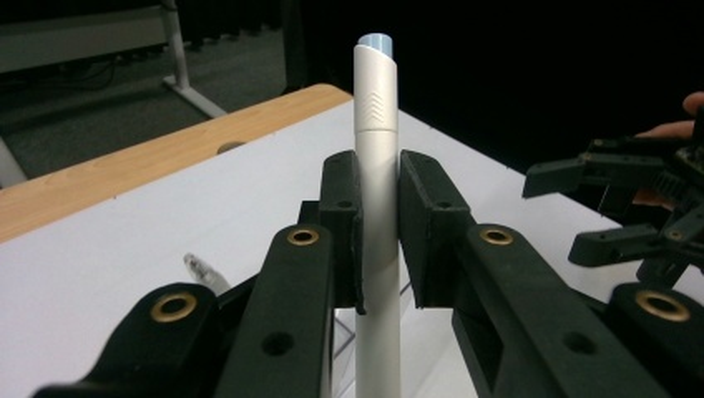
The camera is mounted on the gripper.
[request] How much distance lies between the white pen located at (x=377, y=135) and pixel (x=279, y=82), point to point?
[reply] Around 80.8 in
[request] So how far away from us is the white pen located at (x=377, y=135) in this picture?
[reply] Around 3.6 in
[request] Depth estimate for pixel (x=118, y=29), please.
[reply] Around 56.2 in
